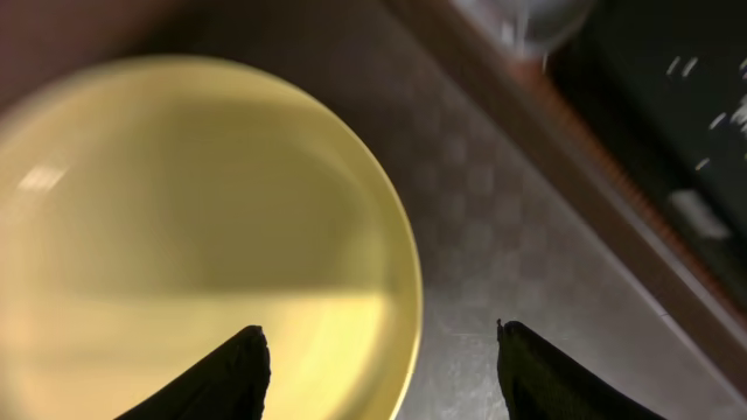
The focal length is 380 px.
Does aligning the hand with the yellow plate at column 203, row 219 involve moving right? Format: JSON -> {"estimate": false}
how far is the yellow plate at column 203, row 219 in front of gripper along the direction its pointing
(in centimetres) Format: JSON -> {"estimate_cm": 7.6}
